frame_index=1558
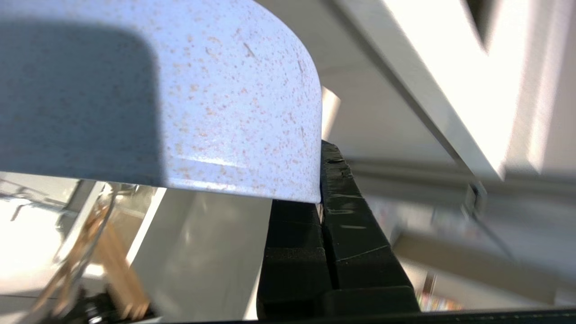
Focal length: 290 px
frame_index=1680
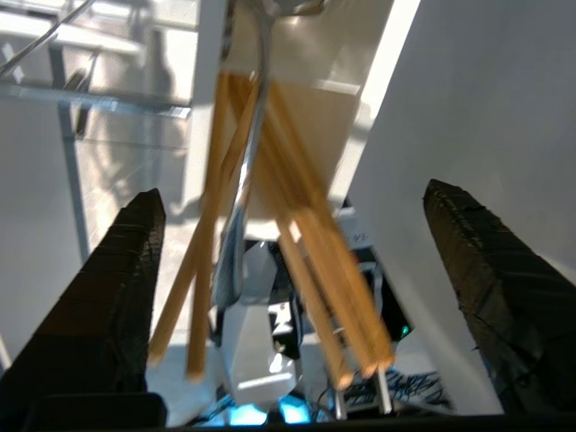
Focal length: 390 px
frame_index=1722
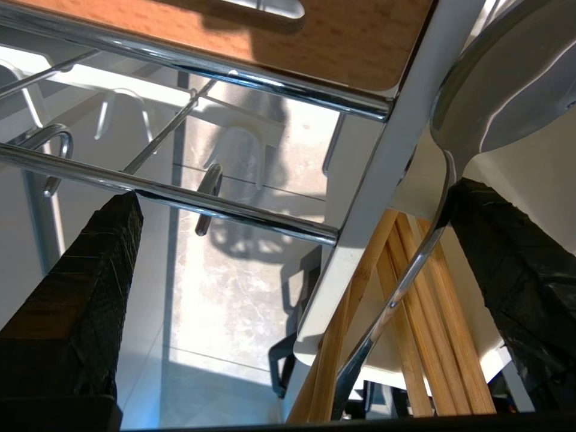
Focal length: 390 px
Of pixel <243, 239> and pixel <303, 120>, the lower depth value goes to pixel <303, 120>.
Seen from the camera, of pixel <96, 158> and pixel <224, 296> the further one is pixel <224, 296>.
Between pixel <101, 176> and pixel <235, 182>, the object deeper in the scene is pixel <235, 182>.
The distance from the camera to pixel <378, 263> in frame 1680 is 0.688 metres.
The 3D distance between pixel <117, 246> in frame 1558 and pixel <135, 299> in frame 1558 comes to 0.075 metres.
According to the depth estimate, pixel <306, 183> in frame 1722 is 0.769 metres from the camera.
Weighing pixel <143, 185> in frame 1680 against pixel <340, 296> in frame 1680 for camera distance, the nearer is pixel <340, 296> in frame 1680.
